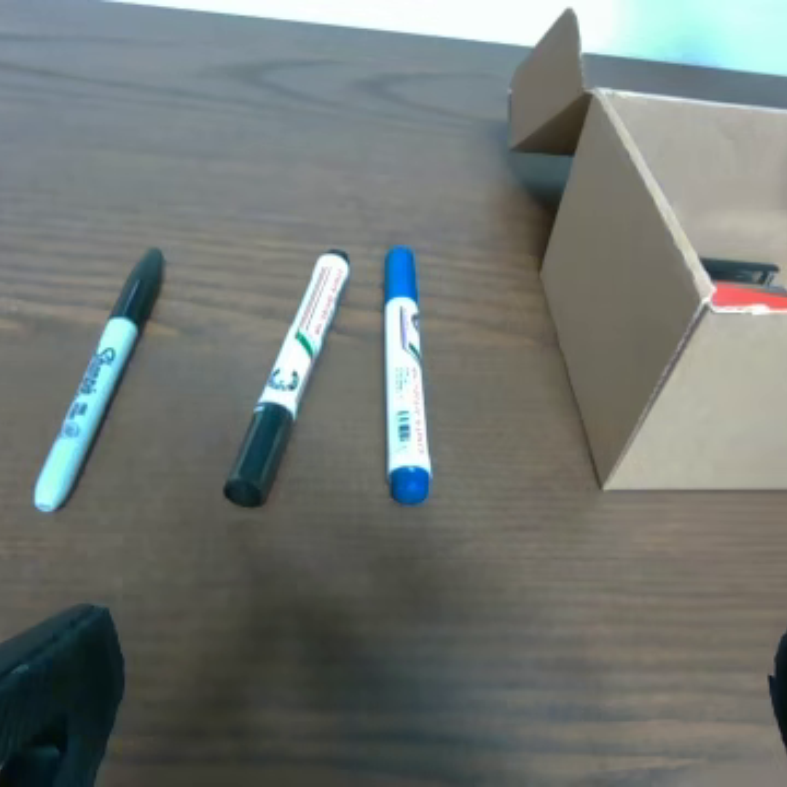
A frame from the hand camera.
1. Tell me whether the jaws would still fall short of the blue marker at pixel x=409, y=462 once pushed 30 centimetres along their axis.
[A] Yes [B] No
B
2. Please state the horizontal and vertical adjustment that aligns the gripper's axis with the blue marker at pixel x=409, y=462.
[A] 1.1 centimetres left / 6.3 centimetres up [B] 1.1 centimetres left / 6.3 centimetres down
B
